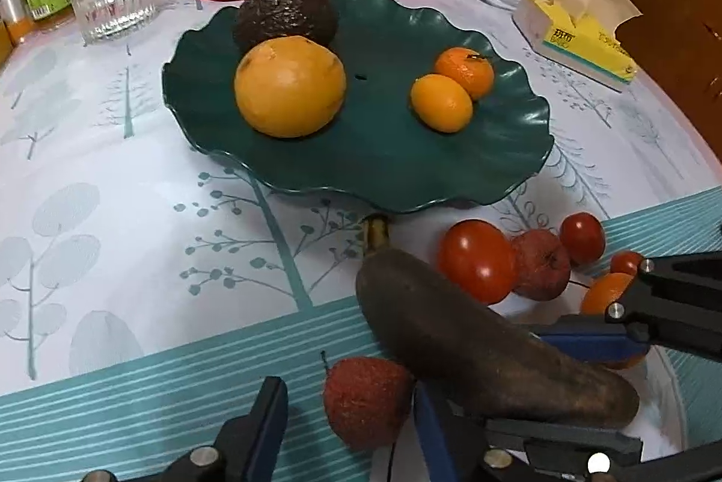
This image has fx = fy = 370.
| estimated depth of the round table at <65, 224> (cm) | 14 |
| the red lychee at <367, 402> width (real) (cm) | 3 |
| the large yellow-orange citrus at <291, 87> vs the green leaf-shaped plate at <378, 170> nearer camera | large yellow-orange citrus |
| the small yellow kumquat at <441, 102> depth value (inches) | 7 |
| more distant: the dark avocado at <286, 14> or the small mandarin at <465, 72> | small mandarin |
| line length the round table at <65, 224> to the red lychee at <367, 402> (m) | 0.17 |
